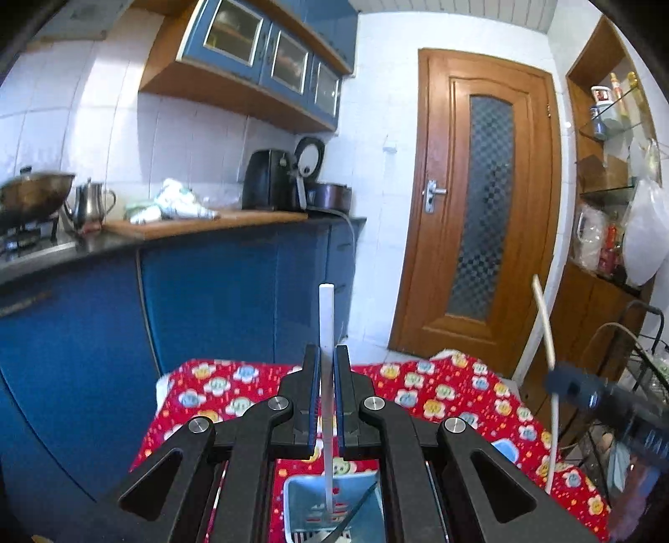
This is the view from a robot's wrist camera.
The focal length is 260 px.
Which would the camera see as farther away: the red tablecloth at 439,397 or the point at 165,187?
It's the point at 165,187.

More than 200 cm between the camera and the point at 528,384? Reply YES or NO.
NO

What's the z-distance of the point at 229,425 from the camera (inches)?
The depth is 2.6 in.

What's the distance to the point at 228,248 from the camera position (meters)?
It's roughly 0.634 m from the lens.

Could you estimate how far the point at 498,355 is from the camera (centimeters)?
The depth is 127.7 cm.

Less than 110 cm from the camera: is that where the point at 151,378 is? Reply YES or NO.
YES

